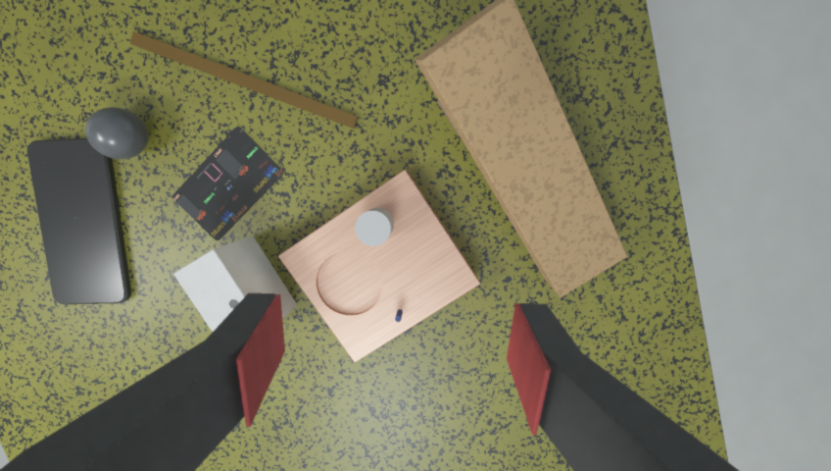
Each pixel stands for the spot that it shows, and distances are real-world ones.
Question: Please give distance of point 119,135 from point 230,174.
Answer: 7.9 cm.

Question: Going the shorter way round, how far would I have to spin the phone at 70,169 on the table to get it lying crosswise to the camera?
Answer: 88 degrees.

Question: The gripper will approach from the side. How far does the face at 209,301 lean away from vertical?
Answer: 90 degrees.

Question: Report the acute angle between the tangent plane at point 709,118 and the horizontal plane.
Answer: 0 degrees.

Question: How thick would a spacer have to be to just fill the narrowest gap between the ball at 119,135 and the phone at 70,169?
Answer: 0.8 cm.

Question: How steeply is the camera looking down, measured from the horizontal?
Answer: 81 degrees.

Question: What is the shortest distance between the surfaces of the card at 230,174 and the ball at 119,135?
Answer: 3.7 cm.

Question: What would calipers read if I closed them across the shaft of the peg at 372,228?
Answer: 2.6 cm.

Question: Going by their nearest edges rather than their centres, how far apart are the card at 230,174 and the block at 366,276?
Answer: 4.7 cm.

